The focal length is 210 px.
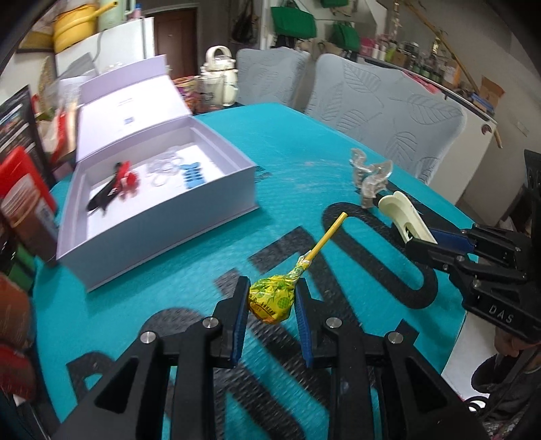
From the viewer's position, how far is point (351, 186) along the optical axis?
0.282m

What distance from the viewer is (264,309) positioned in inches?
3.93

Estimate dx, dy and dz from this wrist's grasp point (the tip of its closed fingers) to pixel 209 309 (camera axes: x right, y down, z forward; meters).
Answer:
(-0.049, 0.032, 0.029)

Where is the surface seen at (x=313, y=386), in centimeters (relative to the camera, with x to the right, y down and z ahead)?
(3.3, 11.8, 12.1)

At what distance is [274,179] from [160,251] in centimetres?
17.3

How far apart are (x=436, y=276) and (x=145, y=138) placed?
472 mm

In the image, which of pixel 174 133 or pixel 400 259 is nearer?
pixel 400 259

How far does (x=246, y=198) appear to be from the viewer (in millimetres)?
220

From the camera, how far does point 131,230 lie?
0.154 meters

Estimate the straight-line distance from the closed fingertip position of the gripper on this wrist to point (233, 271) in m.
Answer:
0.063

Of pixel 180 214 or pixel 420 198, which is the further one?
pixel 420 198

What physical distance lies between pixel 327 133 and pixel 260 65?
629 mm

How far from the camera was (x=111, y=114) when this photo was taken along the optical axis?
0.269 meters

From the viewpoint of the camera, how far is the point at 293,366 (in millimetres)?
132

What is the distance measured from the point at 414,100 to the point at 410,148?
136 mm

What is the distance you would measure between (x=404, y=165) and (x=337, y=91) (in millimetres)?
272

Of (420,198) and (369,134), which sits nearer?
(420,198)

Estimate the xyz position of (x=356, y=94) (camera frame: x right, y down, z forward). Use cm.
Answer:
(23.7, -36.1, 43.8)

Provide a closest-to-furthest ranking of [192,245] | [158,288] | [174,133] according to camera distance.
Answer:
[158,288] → [192,245] → [174,133]

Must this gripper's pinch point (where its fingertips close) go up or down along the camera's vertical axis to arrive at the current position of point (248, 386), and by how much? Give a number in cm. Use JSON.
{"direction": "down", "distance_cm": 8.1}

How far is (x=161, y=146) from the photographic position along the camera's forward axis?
0.311 m

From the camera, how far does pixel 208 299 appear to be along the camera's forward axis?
165 mm

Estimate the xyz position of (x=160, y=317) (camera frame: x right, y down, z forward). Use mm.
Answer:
(-94, 76, 150)

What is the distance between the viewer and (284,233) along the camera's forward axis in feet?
0.715

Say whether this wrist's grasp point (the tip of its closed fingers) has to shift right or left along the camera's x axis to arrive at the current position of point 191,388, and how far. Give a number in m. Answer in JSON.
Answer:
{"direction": "left", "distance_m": 0.023}

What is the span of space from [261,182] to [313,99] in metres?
0.421

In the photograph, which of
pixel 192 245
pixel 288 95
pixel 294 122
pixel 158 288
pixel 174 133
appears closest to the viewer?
pixel 158 288
